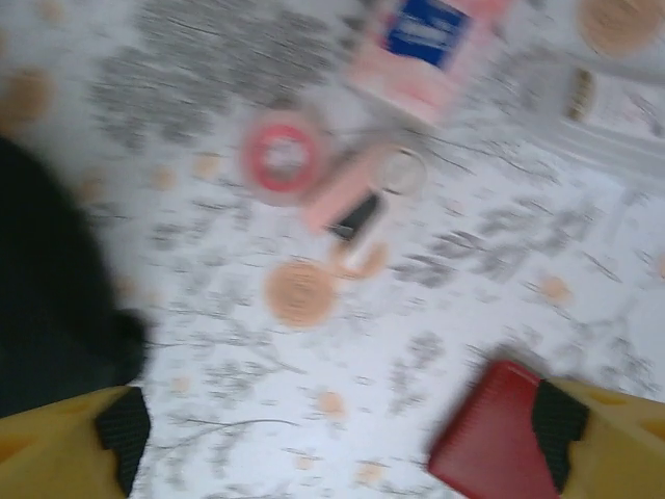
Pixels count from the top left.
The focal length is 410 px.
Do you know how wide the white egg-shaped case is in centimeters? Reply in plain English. I'd need a view that shows the white egg-shaped case, and this one doesn't.
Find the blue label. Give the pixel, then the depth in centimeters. 421,47, 18.3 centimetres
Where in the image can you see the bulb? I can't answer that: there isn't a bulb in the photo.
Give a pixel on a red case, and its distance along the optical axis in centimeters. 499,437, 21.2 centimetres
